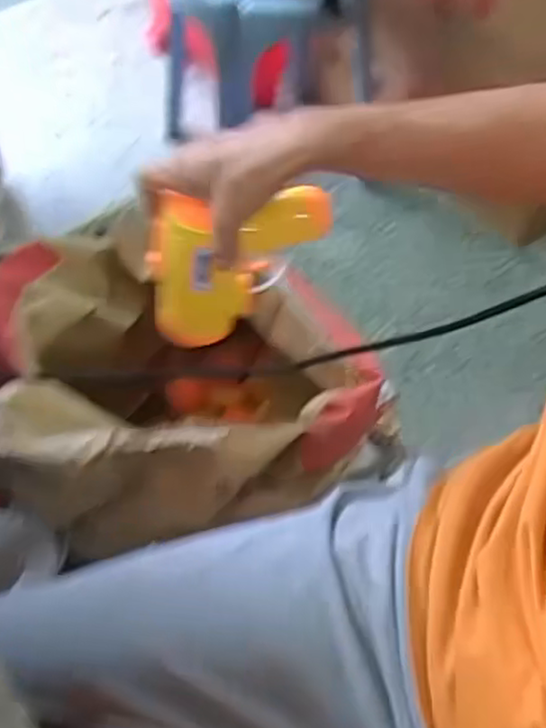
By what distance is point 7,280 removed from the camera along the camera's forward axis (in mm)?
745

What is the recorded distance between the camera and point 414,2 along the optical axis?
1.176 meters

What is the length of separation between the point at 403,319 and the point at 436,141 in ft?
3.012

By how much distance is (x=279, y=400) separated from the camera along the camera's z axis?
1027 mm

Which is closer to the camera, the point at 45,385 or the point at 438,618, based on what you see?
the point at 438,618

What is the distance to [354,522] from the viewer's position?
1.442 feet

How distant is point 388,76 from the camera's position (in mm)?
1320

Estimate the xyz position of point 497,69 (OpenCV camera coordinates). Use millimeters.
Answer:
(433, -566, 1317)

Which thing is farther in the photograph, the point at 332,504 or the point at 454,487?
the point at 332,504

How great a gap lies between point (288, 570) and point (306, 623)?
0.029 meters

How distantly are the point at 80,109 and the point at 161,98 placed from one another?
23.0 centimetres

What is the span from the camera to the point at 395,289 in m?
1.317

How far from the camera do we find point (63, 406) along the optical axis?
2.083 feet

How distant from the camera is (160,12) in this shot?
1616 mm

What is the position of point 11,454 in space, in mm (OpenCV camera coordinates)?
(-203, 70, 554)

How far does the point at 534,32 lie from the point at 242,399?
85.8cm

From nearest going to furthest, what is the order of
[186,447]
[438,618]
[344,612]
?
[438,618]
[344,612]
[186,447]

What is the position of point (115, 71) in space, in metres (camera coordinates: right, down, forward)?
(-0.426, -0.791, 1.857)

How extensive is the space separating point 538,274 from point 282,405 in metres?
0.603

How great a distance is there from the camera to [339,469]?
617 mm

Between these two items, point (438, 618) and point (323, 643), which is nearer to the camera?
point (438, 618)

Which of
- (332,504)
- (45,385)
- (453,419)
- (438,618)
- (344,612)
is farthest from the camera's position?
(453,419)

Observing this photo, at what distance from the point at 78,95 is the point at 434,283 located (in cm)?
117.0
